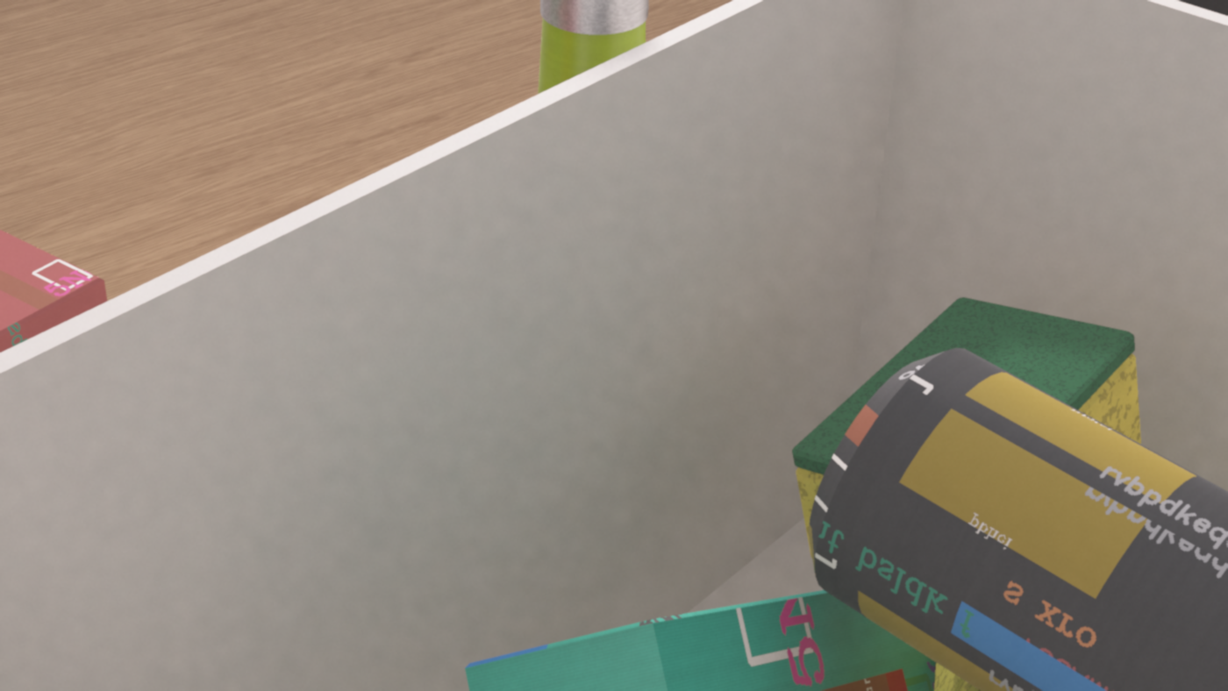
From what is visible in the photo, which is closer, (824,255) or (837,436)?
(837,436)

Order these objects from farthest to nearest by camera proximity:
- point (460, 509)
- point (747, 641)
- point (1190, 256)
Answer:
point (1190, 256) → point (460, 509) → point (747, 641)

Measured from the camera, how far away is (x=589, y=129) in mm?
463

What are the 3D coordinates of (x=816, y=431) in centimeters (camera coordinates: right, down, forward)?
(5.5, 2.4, 50.0)

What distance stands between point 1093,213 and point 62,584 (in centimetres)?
32.4

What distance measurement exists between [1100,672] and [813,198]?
25.0 cm

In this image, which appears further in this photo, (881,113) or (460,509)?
(881,113)

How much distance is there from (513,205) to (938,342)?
0.477 feet

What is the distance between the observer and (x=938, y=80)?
56.8 centimetres

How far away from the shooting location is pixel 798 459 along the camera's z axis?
494 millimetres

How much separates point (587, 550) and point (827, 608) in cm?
14.6

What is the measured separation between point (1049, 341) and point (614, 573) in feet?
0.49

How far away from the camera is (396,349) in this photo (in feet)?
1.43

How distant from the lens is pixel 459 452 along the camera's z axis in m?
0.47

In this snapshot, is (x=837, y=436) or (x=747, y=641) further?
(x=837, y=436)

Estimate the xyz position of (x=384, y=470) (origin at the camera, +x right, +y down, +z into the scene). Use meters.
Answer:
(-0.057, 0.031, 0.452)

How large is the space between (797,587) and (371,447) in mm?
227

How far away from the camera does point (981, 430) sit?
0.37 m

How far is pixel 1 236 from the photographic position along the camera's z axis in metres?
0.43

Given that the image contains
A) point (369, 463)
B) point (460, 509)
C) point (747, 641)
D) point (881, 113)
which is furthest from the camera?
point (881, 113)

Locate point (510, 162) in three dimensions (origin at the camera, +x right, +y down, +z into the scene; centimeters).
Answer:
(-2.5, -4.4, 44.3)

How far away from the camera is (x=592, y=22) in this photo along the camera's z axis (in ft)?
1.61

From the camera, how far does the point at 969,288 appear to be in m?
0.59
